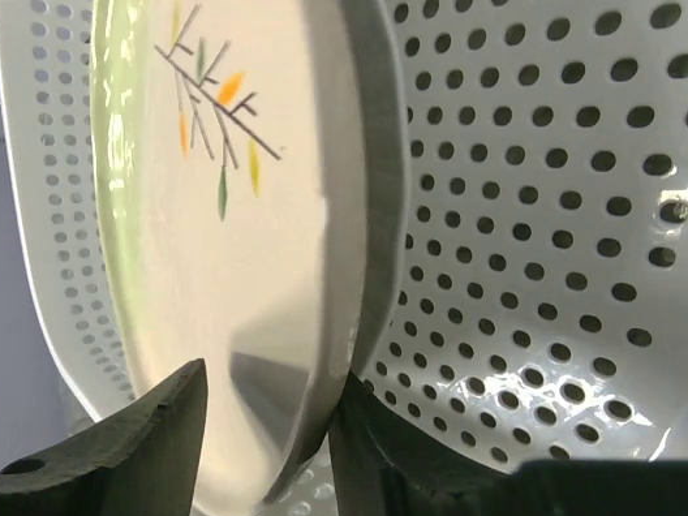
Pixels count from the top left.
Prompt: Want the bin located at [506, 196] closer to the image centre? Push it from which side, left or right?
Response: right

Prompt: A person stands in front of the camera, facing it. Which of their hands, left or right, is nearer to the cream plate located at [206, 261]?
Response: right

